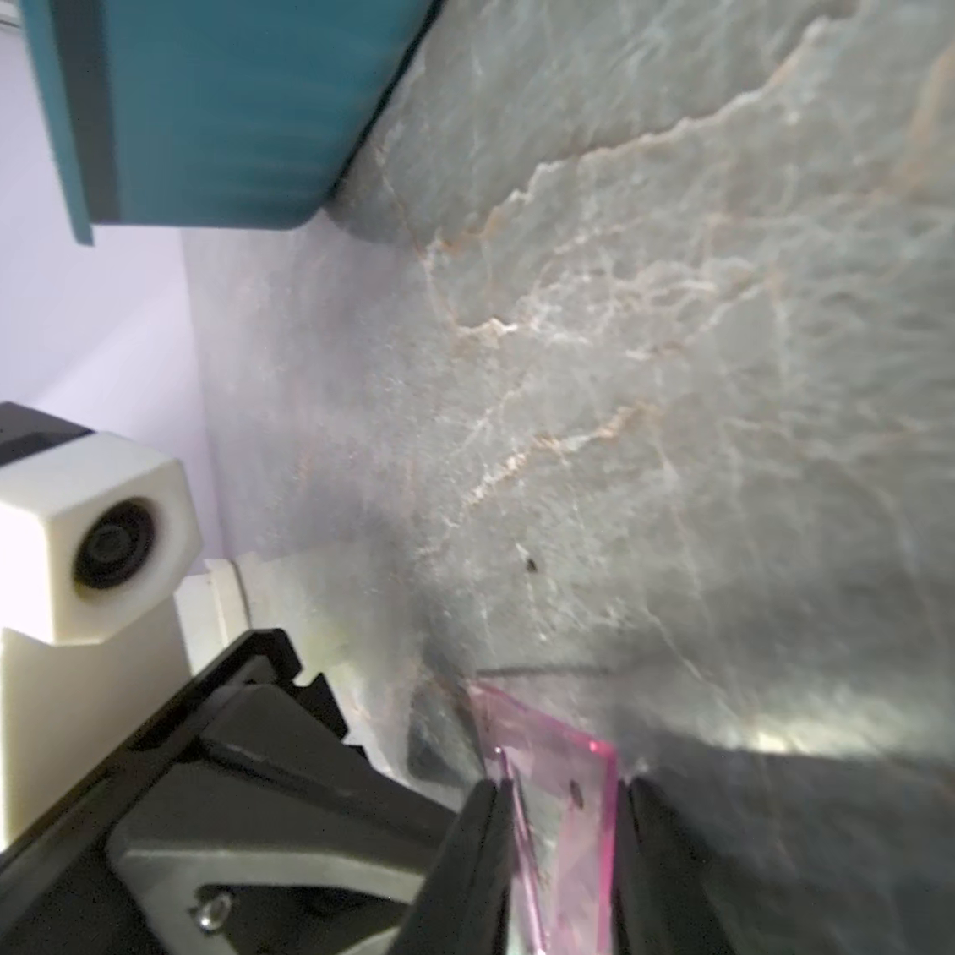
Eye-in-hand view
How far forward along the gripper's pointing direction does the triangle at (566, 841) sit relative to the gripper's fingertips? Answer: 1.2 cm forward.
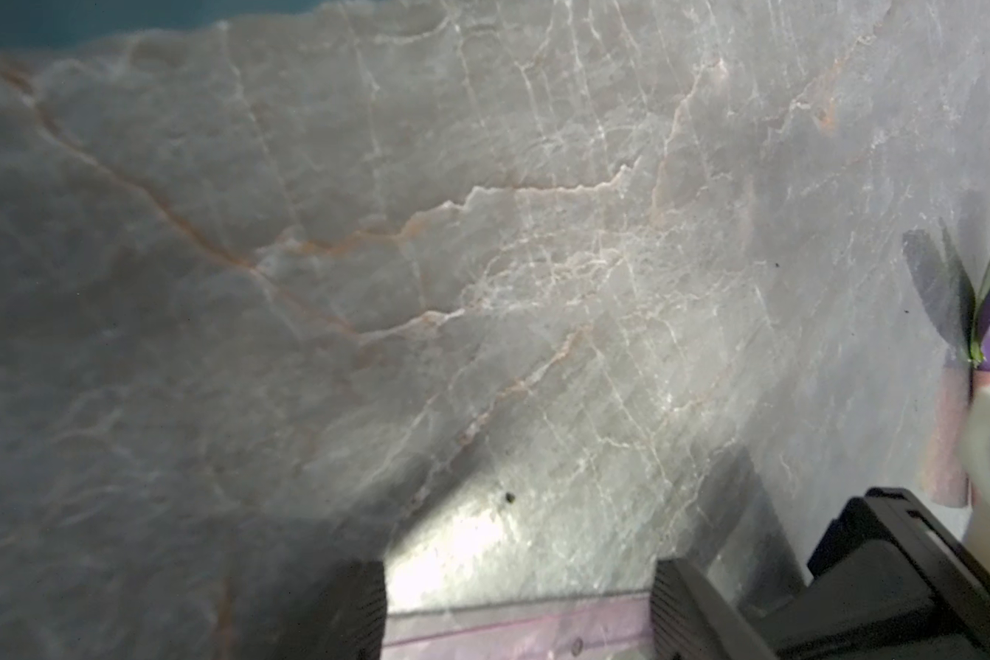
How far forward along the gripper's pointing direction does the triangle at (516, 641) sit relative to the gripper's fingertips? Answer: 1.1 cm forward.
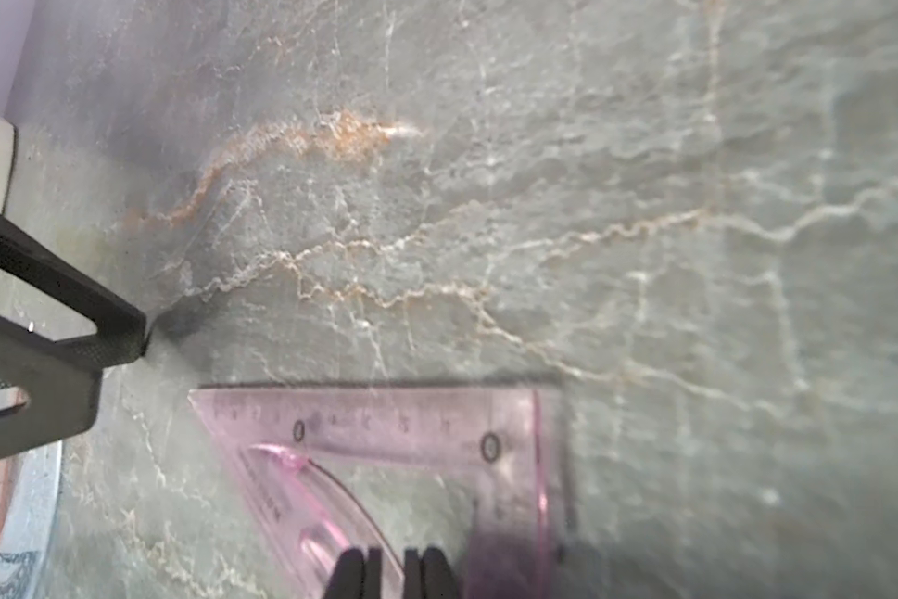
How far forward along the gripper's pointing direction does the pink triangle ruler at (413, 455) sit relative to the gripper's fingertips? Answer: 2.0 cm forward.
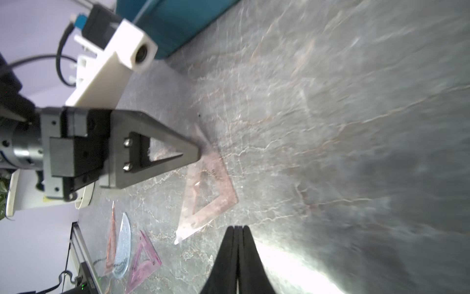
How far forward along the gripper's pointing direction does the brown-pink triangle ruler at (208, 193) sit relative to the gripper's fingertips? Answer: 7.4 cm forward.
